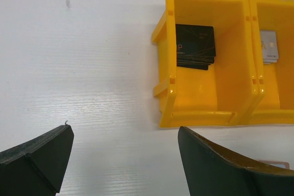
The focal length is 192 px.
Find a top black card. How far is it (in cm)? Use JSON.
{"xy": [195, 40], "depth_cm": 31.2}
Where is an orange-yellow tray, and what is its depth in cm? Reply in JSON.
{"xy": [170, 84], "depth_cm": 23.0}
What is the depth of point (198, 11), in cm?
28.1
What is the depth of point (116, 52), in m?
0.303
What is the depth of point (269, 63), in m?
0.339
